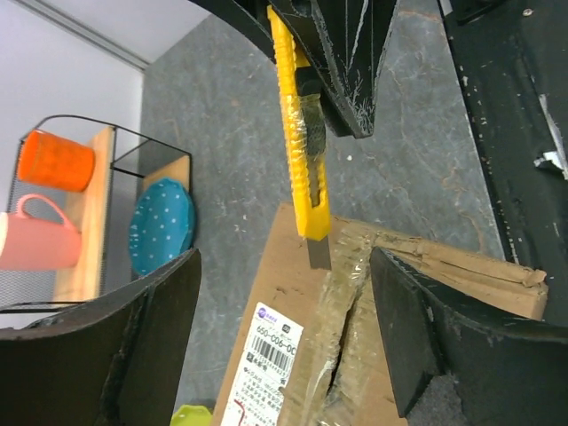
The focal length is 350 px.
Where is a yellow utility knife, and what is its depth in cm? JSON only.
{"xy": [303, 115], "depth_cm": 15.9}
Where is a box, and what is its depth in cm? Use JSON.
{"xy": [308, 363], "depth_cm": 24.2}
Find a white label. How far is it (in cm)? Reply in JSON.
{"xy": [255, 401], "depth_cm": 26.4}
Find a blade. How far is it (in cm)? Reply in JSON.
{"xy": [318, 248], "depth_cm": 18.4}
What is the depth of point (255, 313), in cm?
28.2
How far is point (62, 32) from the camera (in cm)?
80.8
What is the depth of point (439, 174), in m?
0.399
